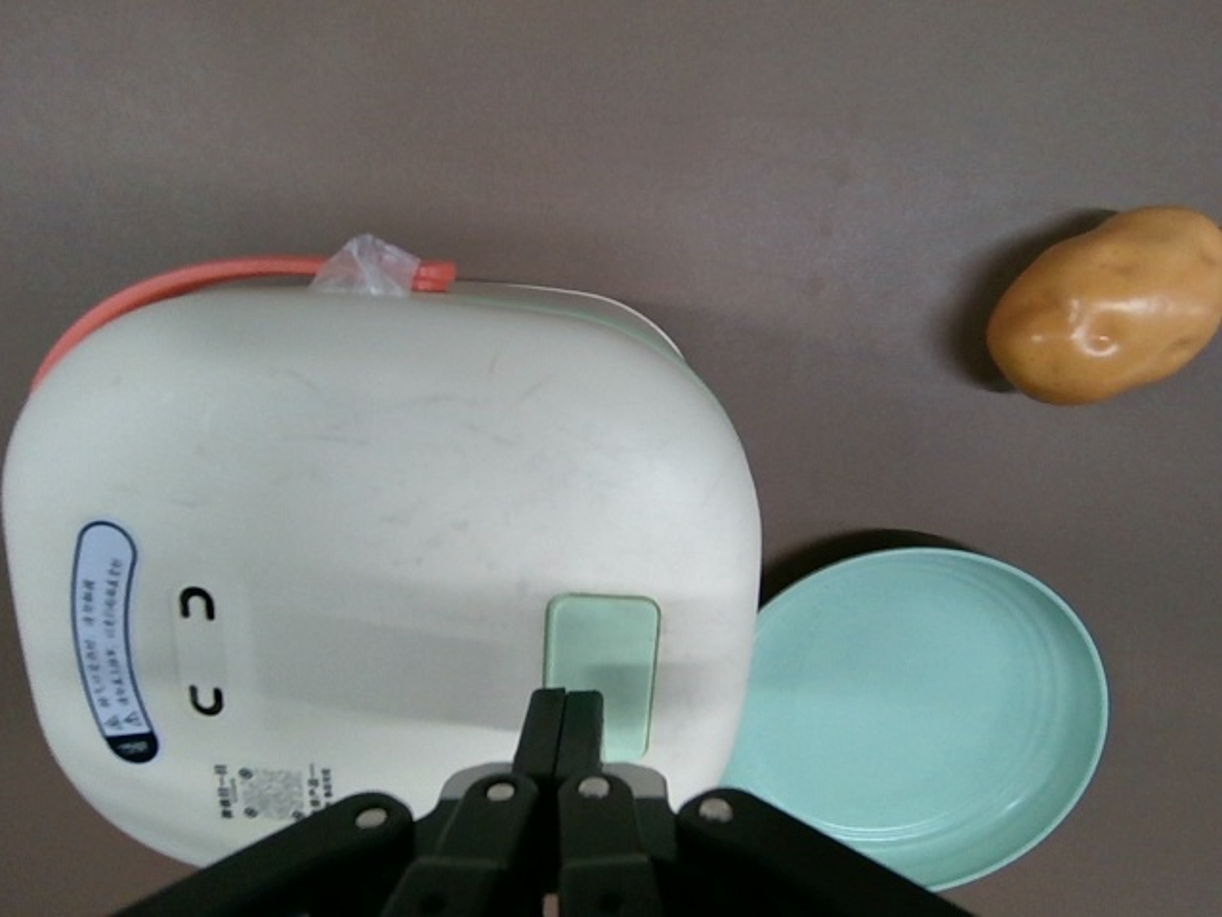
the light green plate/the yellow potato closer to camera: yellow potato
